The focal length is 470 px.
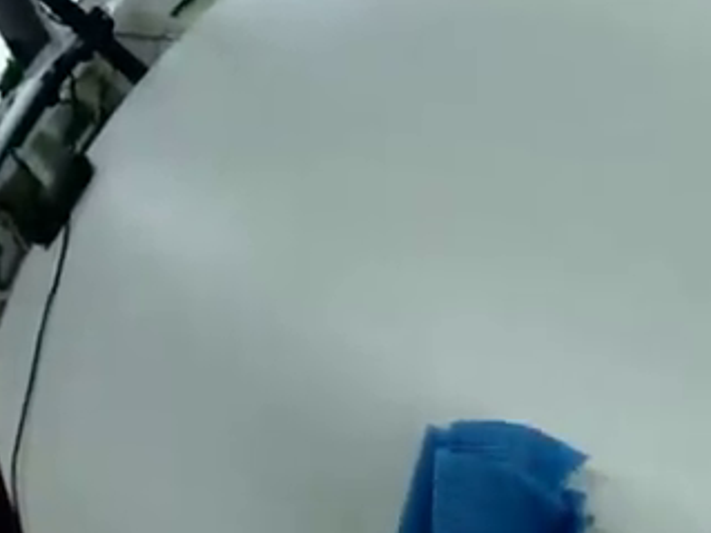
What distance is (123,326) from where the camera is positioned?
0.886ft

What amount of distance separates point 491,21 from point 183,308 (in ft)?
0.755

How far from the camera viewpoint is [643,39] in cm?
18.6

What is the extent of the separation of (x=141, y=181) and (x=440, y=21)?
0.813 ft

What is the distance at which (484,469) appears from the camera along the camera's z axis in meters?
0.093

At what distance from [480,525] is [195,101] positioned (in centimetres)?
38.8

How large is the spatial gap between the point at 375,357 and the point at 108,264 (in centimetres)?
25.0

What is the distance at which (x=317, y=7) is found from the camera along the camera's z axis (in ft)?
1.171

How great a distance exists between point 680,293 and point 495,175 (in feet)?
0.282

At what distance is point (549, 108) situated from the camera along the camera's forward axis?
188 millimetres

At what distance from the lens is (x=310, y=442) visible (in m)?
0.166

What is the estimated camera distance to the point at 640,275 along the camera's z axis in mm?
135

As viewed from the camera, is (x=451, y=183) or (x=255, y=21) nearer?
(x=451, y=183)

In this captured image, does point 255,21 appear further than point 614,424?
Yes

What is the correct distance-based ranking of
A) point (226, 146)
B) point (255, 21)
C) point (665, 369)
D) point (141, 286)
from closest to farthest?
point (665, 369), point (141, 286), point (226, 146), point (255, 21)

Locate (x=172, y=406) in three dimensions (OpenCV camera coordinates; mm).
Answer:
(-93, 63, 215)

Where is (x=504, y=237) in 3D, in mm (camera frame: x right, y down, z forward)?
(54, -12, 166)

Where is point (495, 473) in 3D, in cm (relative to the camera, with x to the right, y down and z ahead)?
(3.0, 4.5, 9.3)

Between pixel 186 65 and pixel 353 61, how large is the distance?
10.23 inches

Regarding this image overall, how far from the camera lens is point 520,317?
14.9 centimetres

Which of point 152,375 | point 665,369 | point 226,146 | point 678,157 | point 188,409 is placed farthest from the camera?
point 226,146

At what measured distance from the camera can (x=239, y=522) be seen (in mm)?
166

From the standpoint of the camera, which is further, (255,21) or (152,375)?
(255,21)
